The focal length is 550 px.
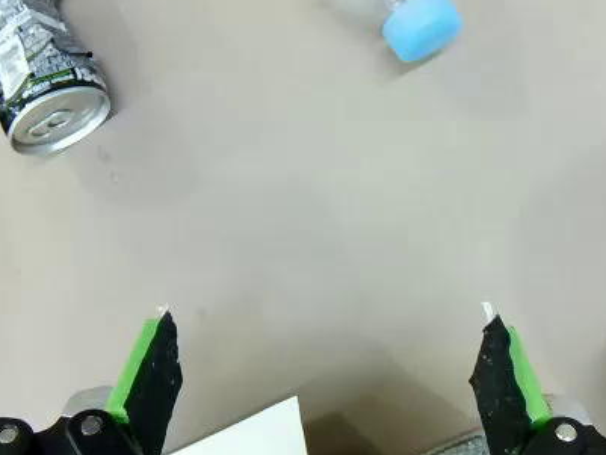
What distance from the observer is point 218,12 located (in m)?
0.238

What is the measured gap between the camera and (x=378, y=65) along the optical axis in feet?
0.785

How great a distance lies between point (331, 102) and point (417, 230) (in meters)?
0.068

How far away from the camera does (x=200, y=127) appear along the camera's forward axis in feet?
0.766

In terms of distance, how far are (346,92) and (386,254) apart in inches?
2.88

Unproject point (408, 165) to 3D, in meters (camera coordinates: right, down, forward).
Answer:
(0.046, -0.027, 0.236)

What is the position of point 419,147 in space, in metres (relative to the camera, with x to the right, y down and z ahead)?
(0.052, -0.035, 0.237)

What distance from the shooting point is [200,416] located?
8.72 inches

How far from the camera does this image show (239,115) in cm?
23.5

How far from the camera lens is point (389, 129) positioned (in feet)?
0.777

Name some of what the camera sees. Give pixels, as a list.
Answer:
- dented silver-grey can (29, 46)

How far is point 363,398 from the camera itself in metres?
0.225

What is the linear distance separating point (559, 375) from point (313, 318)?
116 millimetres

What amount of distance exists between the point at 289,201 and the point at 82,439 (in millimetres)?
152

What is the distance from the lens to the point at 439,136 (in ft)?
0.779
